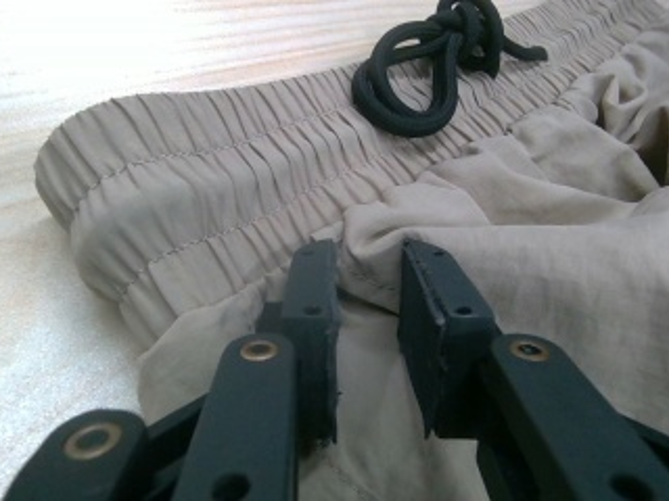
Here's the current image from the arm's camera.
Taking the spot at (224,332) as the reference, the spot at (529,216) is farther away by 60 mm.
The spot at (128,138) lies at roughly 91 mm from the camera.
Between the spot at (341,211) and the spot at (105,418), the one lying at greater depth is the spot at (341,211).
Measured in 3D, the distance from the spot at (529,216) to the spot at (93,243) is 124 mm.
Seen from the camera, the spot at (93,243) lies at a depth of 81 mm.
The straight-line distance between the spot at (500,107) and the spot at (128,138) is 153 mm.
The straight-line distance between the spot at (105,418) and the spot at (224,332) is 30 mm.
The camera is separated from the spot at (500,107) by 190 mm.
